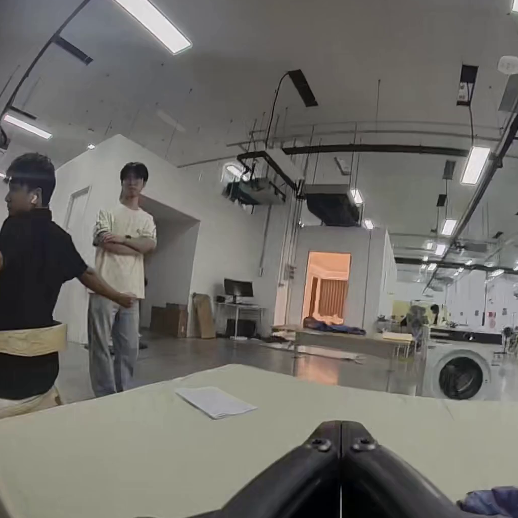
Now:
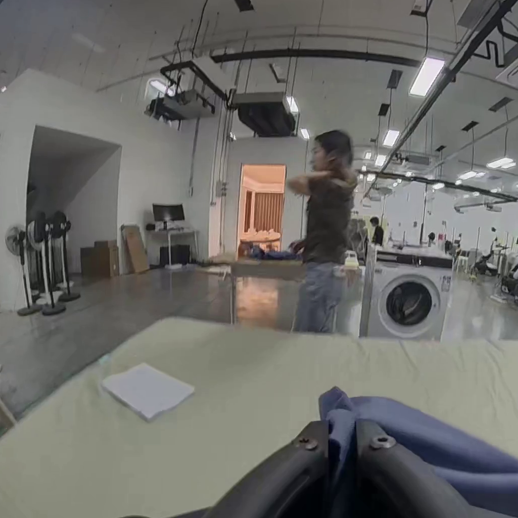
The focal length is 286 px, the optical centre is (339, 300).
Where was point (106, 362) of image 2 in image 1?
[177, 382]
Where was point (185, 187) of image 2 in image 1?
[256, 267]
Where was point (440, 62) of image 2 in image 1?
[487, 149]
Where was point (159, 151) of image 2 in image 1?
[234, 231]
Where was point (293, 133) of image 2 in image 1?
[358, 223]
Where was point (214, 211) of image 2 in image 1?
[281, 292]
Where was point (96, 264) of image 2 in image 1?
[165, 323]
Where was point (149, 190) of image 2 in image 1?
[222, 266]
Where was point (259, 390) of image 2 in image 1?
[310, 417]
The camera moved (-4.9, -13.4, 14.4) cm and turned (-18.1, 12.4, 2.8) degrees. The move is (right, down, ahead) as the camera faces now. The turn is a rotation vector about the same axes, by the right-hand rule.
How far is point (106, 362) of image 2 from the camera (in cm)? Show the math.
Same point in image 1: (177, 382)
Lens distortion: too large to triangulate
Estimated depth: about 64.2 cm
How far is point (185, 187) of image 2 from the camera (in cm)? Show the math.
Same point in image 1: (256, 267)
Lens distortion: too large to triangulate
Estimated depth: about 564.8 cm
